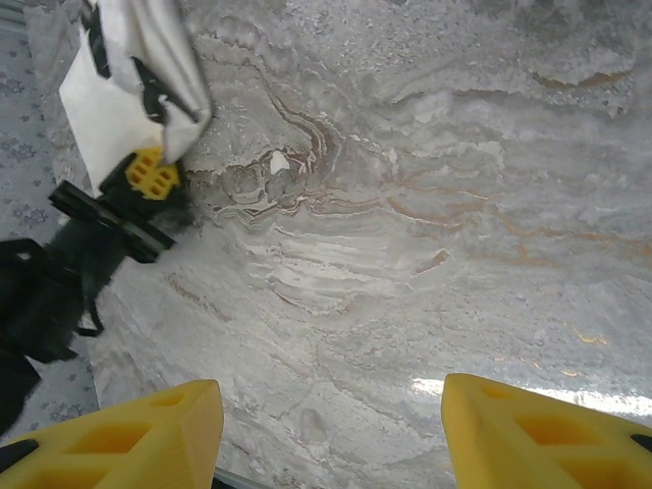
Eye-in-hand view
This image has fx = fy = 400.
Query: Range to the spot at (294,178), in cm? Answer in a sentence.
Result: Looking through the camera, the spot at (294,178) is about 30.8 cm away.
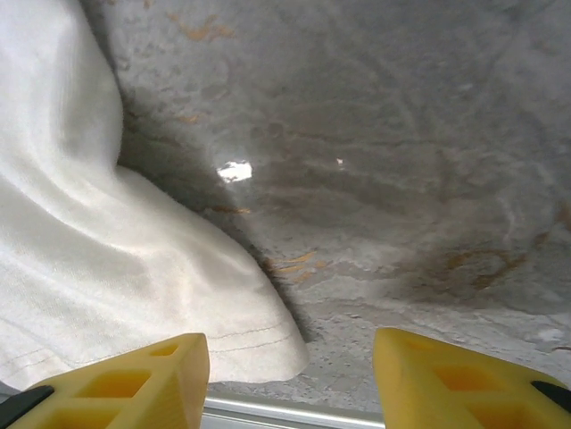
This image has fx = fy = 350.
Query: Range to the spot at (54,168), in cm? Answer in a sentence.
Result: Looking through the camera, the spot at (54,168) is about 9.4 cm away.
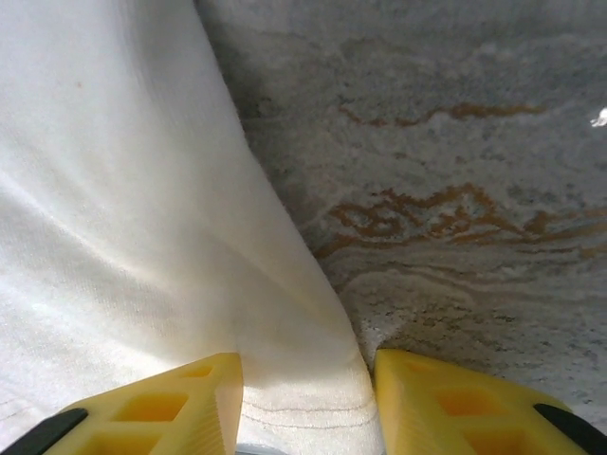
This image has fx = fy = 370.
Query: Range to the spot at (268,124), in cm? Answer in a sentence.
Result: Looking through the camera, the spot at (268,124) is about 6.2 cm away.
